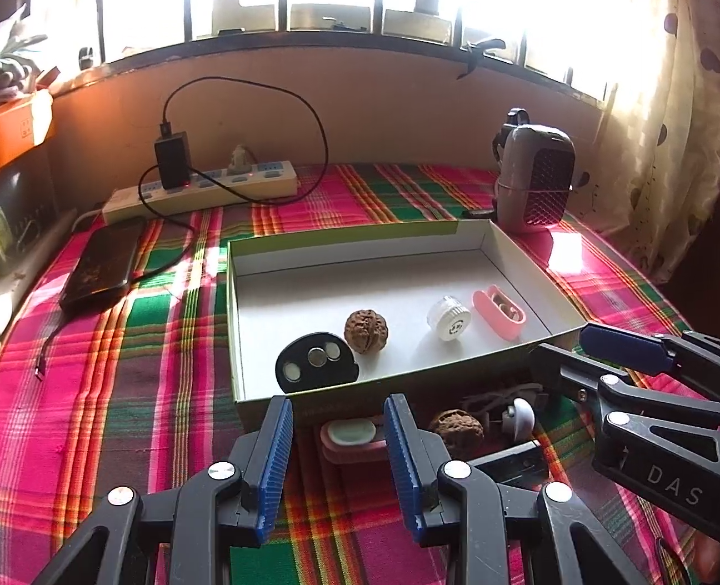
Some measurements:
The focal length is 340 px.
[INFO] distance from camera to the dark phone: 25.5 centimeters
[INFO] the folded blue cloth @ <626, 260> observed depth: not in the image
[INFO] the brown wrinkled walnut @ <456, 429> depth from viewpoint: 15.3 centimeters
